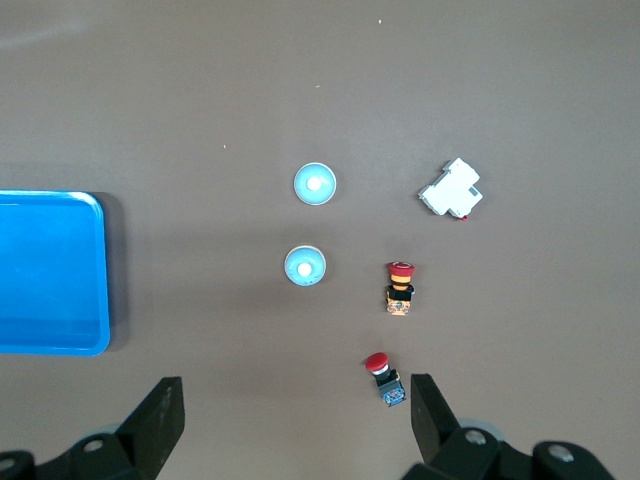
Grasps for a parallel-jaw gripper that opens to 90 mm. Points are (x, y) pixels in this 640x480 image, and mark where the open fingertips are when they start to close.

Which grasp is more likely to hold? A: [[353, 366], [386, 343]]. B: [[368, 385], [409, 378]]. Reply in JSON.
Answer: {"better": "B", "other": "slips"}

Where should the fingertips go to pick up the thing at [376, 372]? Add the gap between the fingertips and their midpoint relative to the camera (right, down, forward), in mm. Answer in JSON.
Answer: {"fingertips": [[370, 383], [402, 368]], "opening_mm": 57, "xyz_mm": [104, 218, 626]}

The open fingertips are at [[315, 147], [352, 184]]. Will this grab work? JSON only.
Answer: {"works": false, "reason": "slips"}

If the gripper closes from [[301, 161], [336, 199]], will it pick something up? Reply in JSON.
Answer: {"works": true}

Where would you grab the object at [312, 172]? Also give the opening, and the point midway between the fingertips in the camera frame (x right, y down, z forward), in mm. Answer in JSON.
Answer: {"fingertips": [[310, 210], [320, 157]], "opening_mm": 81, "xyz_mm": [-11, -87, 587]}

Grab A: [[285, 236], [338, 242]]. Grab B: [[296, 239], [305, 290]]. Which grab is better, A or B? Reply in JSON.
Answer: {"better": "B", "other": "misses"}

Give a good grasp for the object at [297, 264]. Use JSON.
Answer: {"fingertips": [[282, 254], [329, 273]]}

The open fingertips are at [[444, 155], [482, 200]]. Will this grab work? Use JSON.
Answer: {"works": true}

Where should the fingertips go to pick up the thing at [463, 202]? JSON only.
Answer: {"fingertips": [[433, 170], [472, 211]]}

